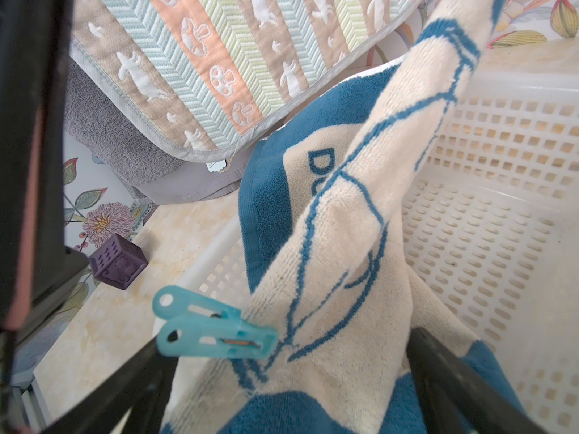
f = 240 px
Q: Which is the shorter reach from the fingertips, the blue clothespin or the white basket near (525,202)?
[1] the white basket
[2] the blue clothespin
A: 2
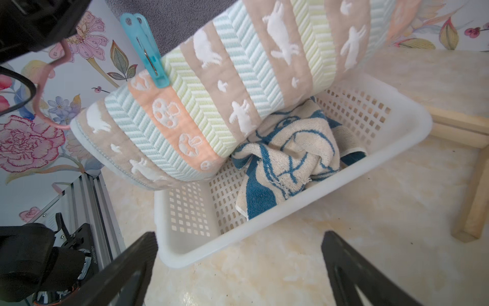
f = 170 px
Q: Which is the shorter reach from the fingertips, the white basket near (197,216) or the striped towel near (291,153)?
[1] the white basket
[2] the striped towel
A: 2
